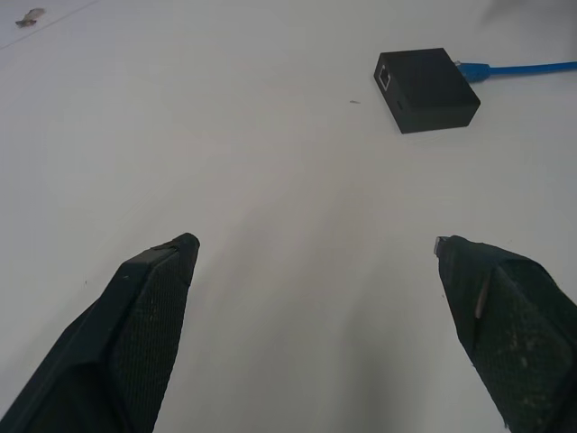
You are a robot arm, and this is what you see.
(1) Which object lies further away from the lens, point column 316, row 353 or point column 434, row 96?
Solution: Point column 434, row 96
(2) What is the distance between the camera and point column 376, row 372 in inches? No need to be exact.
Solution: 5 in
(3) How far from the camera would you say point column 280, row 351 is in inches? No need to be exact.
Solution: 6 in
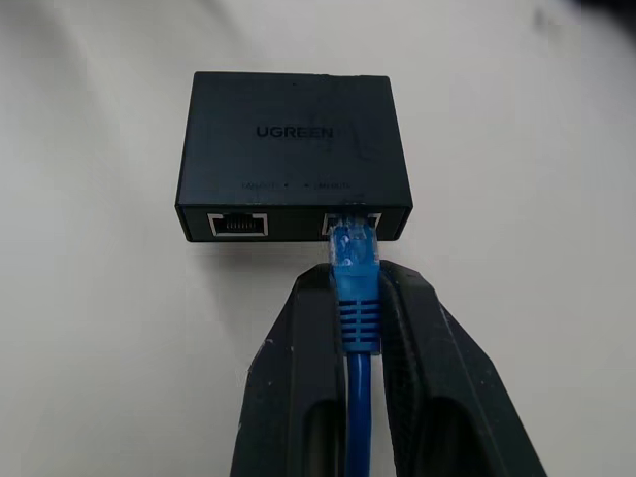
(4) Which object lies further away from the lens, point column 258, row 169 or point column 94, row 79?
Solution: Point column 94, row 79
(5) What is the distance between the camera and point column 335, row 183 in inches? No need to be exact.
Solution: 4 in
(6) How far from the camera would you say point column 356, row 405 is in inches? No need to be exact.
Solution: 3 in
